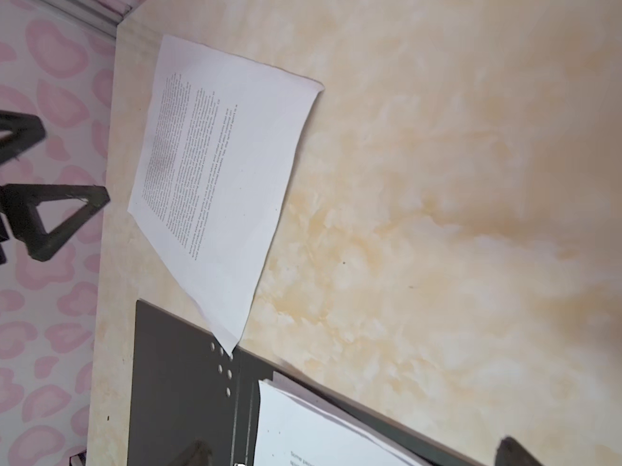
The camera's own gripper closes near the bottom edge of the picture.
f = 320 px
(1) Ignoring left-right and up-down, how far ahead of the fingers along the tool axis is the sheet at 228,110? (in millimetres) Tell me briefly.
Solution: Around 254 mm forward.
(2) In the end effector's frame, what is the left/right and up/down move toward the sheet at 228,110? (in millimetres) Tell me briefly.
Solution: Translate 105 mm left and 84 mm up.
